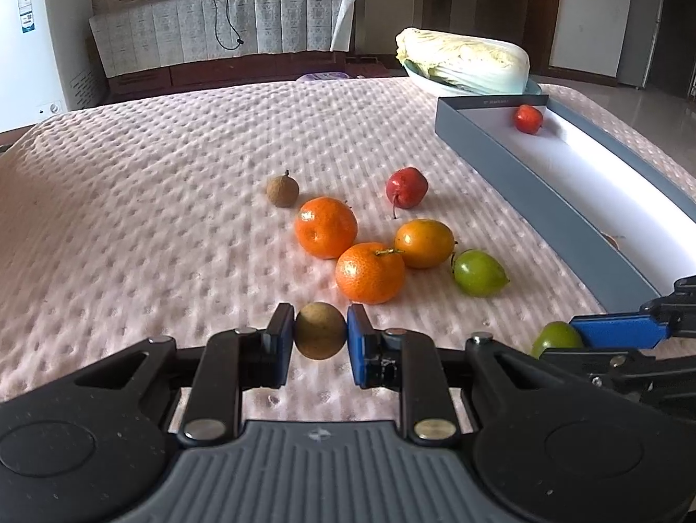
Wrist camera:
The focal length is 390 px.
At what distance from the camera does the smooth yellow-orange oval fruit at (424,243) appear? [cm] 23.8 cm
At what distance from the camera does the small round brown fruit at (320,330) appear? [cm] 14.0 cm
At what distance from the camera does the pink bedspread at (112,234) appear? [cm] 27.9 cm
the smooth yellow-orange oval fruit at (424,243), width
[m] 0.041 m
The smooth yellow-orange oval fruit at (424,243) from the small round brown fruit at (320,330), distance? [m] 0.121 m
